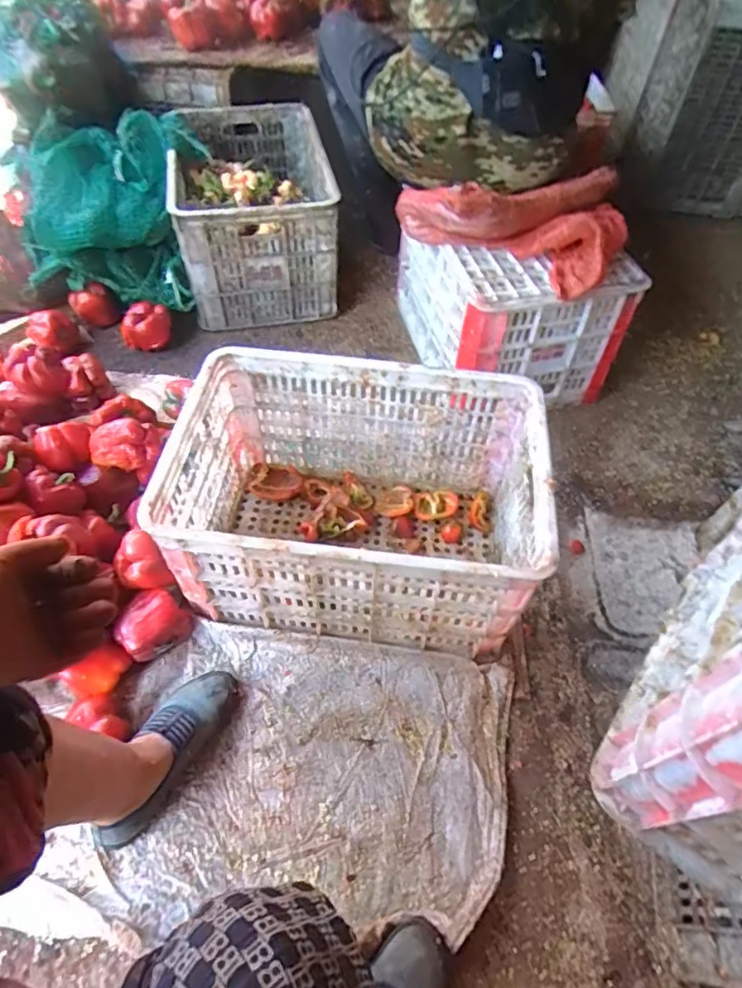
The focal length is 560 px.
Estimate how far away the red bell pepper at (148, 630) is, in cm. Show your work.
Edge pixels: (116, 642), (185, 602)
Real span ~ 12.3 cm
Span in the image = sqrt((185 - 116)**2 + (642 - 602)**2) = 80 px
Distance from the camera = focal length * real span / span in the image = 560 * 12.3 / 80 = 86.1 cm
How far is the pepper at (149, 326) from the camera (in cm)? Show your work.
Edge pixels: (119, 326), (172, 326)
Real span ~ 12.2 cm
Span in the image = 172 - 119 = 53 px
Distance from the camera = focal length * real span / span in the image = 560 * 12.2 / 53 = 128.9 cm
